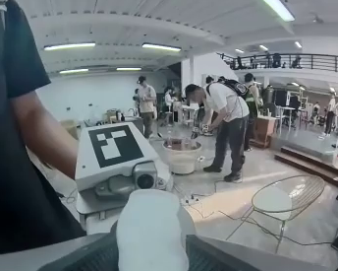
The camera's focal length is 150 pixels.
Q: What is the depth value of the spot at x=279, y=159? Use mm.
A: approximately 2942 mm
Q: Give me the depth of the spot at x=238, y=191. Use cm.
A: approximately 189.7 cm
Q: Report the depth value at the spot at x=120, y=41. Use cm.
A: approximately 412.5 cm
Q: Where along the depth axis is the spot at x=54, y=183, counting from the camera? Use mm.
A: approximately 1980 mm
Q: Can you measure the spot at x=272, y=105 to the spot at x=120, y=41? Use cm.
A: approximately 473.4 cm
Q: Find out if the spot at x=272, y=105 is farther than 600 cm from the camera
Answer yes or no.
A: no
